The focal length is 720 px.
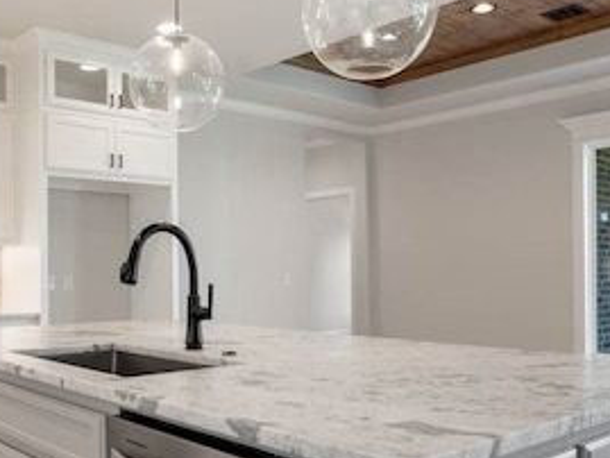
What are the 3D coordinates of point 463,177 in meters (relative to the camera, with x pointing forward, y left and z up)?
(6.57, -1.36, 0.43)

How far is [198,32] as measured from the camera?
176 inches

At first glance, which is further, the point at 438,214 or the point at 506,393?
the point at 438,214

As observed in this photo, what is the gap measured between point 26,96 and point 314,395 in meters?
3.71

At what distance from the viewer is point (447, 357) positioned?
199 centimetres

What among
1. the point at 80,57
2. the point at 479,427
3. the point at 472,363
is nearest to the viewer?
the point at 479,427

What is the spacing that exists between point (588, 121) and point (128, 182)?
351 cm

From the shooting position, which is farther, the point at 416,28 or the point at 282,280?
the point at 282,280

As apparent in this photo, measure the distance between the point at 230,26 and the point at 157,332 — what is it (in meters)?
2.33

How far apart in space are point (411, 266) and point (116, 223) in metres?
2.89

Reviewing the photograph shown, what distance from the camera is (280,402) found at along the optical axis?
1310 mm

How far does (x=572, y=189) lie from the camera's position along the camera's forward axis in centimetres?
591

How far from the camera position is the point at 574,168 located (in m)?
5.91

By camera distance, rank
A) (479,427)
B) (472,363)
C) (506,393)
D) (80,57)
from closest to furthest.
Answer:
(479,427)
(506,393)
(472,363)
(80,57)

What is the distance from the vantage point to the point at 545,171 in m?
6.09

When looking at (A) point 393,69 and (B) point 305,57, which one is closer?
(A) point 393,69

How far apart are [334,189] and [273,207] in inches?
46.3

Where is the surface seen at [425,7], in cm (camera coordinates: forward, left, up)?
(206, -32, 60)

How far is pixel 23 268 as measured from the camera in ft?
14.4

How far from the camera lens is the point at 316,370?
173 cm

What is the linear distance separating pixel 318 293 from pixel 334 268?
670 mm

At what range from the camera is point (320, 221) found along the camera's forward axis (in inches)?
357

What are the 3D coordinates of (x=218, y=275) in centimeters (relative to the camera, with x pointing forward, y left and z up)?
(604, 74, -40)
